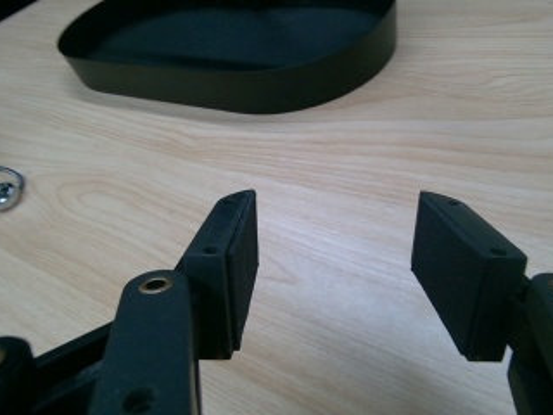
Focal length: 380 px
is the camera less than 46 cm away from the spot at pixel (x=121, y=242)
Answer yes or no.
yes
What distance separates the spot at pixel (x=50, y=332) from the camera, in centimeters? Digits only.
17.3
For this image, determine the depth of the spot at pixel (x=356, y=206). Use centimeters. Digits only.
17.3
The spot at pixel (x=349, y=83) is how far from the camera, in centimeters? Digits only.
22.8
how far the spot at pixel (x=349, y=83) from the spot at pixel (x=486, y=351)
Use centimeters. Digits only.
18.7
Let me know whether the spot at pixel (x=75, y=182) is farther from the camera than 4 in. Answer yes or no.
yes
